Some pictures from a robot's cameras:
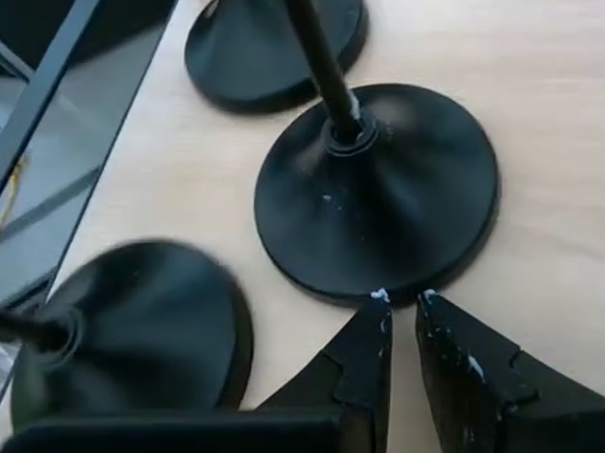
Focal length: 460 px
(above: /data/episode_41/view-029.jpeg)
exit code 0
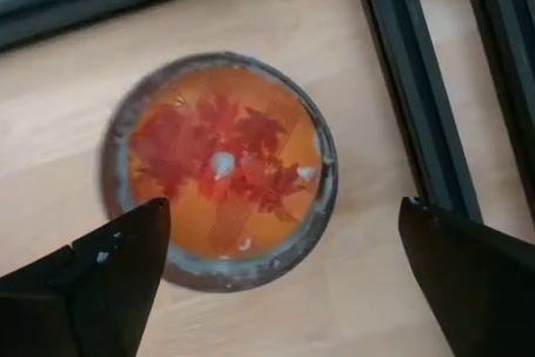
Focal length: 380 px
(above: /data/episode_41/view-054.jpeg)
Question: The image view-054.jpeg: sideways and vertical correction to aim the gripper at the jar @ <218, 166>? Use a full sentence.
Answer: In the plane at right angles to the fingers, the tool must move to align with the jar @ <218, 166> by 2.0 centimeters to the left and 0.5 centimeters up.

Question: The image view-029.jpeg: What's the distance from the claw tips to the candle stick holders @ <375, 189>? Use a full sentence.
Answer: The distance separating the candle stick holders @ <375, 189> from the fingertips is 3.4 centimeters.

